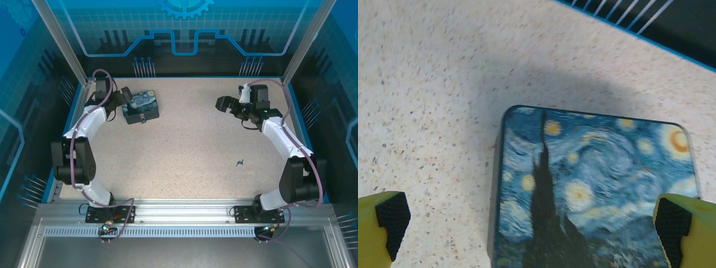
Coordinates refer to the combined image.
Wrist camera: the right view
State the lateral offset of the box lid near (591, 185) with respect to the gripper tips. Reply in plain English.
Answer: It's 1.9 in right.
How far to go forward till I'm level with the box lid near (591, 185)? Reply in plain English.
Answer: 3.2 in along the approach axis.
